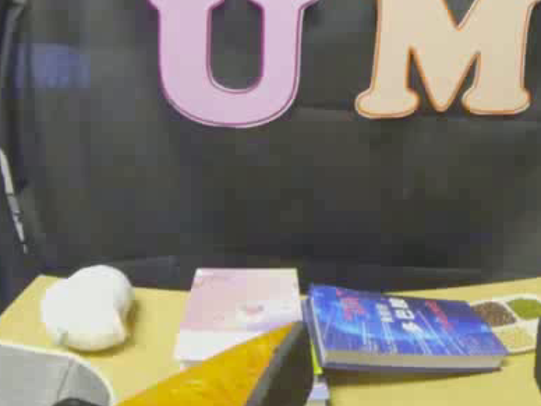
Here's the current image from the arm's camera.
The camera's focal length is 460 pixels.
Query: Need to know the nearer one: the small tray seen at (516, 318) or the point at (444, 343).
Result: The point at (444, 343).
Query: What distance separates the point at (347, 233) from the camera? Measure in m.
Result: 0.907 metres.
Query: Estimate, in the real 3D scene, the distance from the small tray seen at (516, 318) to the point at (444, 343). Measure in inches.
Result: 7.3 inches.
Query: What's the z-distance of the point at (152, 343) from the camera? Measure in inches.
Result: 26.2 inches.
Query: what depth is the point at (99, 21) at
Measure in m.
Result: 0.814 metres.
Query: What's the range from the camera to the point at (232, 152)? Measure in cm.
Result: 88.3 centimetres.
